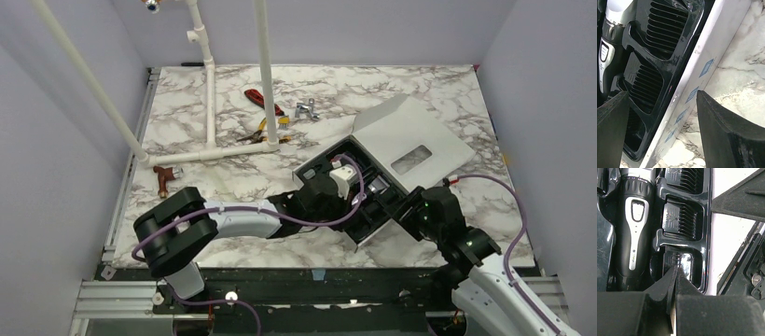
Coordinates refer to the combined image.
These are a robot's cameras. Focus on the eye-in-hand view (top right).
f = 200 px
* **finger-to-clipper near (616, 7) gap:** 0.096 metres
